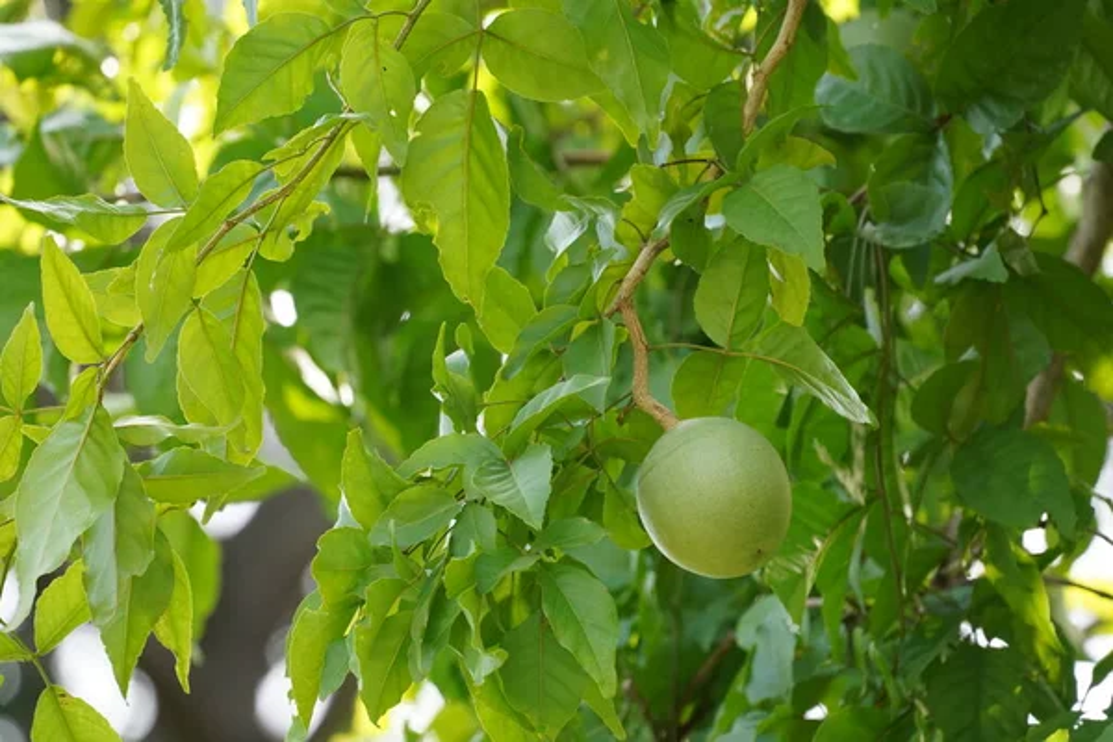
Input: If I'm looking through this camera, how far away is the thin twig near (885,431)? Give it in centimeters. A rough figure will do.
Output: 145 cm
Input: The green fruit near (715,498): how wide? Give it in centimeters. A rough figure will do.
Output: 8 cm
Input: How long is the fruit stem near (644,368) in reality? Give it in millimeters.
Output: 66 mm
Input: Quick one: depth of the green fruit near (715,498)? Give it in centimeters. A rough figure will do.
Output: 109 cm
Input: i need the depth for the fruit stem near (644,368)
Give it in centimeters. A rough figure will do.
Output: 111 cm
